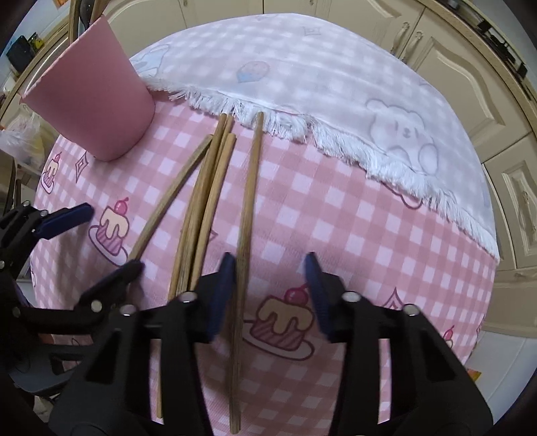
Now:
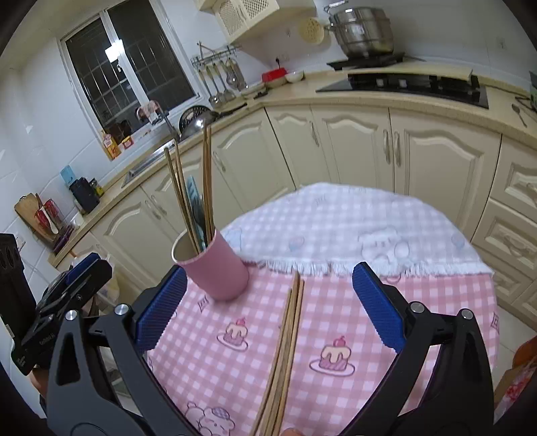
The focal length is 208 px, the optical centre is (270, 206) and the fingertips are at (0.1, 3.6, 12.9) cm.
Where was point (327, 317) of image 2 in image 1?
[283, 234]
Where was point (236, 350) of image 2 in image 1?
[111, 264]
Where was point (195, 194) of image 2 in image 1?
out of view
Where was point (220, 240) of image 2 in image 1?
[103, 31]
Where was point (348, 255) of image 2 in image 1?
[347, 121]
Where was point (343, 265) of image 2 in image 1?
[336, 136]
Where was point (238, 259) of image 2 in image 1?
[139, 81]
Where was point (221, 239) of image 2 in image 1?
[105, 34]
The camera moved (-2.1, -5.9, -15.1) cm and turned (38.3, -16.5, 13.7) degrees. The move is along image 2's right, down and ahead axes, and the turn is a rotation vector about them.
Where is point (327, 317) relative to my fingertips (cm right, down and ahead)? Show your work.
In image 1: (283, 234)
Lens distortion: too large to triangulate
Estimated depth ≈ 23.4 cm
Right of the camera ≈ 7.4 cm
Down from the camera ≈ 14.4 cm
Offset = (right, down, depth) − fingertips = (7.4, 14.4, 23.4) − (0.1, 3.6, 12.9) = (7.3, 10.8, 10.5) cm
If I closed now, would that point be between the fingertips? no
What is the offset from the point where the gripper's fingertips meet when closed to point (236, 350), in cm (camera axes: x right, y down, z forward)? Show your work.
In image 1: (111, 264)
Lens distortion: too large to triangulate
Estimated depth ≈ 23.5 cm
Right of the camera ≈ -4.7 cm
Down from the camera ≈ 20.1 cm
Offset = (right, down, depth) − fingertips = (-4.7, 20.1, 23.5) − (0.1, 3.6, 12.9) = (-4.8, 16.5, 10.6) cm
If I closed now, would that point be between the fingertips? no
